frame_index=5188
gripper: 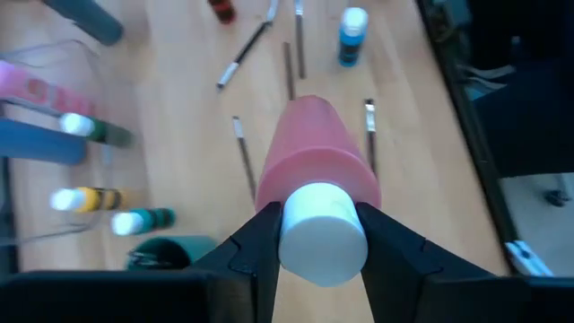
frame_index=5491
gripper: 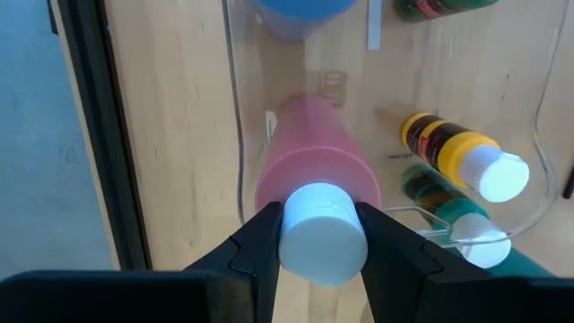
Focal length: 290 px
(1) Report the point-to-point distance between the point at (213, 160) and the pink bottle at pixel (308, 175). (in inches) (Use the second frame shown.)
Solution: Approx. 6.4 inches
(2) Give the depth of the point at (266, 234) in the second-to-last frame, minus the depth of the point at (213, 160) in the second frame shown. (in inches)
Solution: -6.8 inches
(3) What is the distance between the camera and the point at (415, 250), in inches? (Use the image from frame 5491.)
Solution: Approx. 2.7 inches
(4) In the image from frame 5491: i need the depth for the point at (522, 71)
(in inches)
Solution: Approx. 9.1 inches
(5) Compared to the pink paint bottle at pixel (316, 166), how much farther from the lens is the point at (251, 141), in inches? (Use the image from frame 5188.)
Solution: Approx. 13.4 inches
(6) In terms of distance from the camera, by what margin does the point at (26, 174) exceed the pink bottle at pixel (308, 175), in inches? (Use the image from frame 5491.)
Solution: Approx. 38.9 inches
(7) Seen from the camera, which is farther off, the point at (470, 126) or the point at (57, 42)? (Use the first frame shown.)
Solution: The point at (57, 42)
